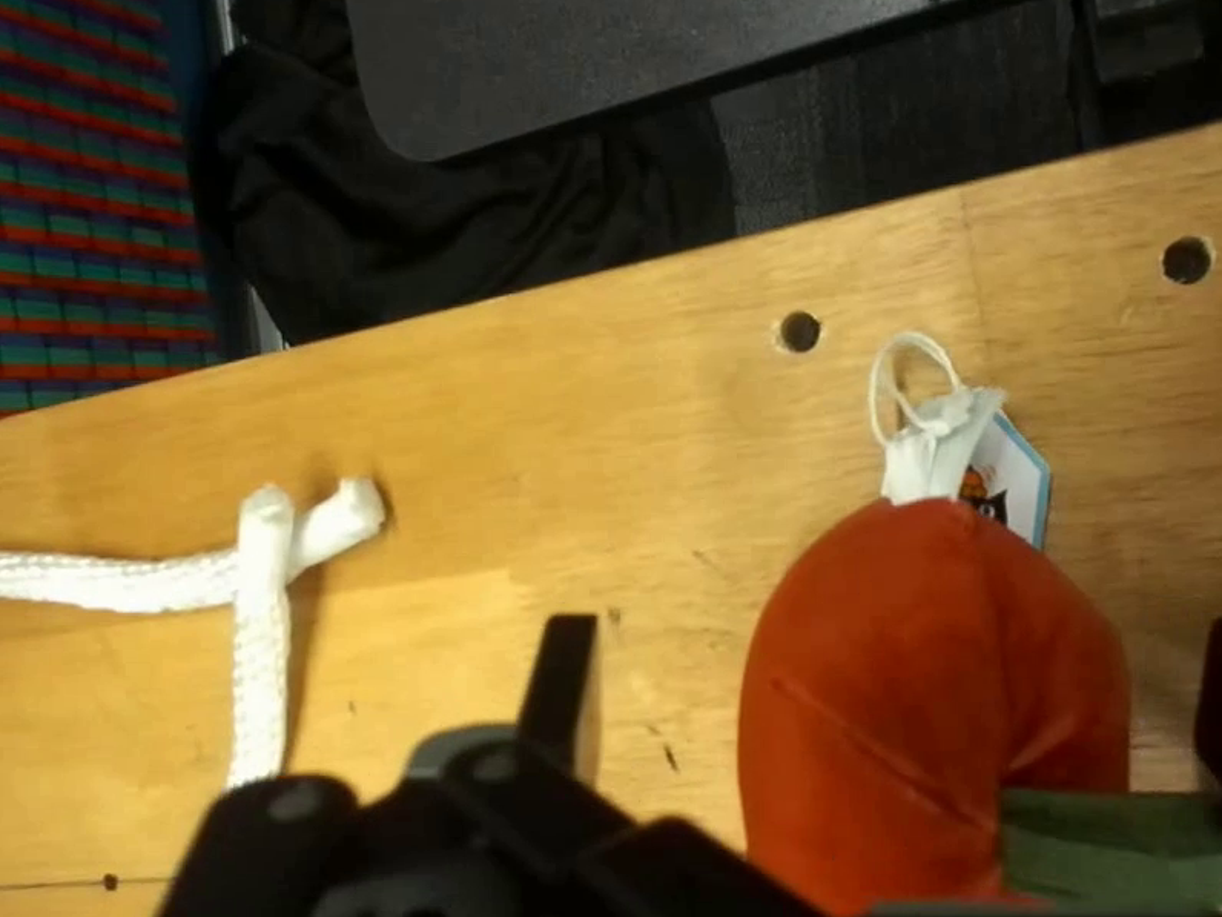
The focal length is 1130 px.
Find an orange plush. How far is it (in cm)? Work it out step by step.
Pixel: (920, 632)
Edges: (739, 708), (1130, 708)
Size in the image = 1130 - 739 = 391 px
Actual size ≈ 6.5 cm
Distance = focal length · actual size / size in the image = 1130 · 6.5 / 391 = 18.8 cm
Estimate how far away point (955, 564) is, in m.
0.18
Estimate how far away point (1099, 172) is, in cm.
23.2
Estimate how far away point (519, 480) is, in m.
0.29
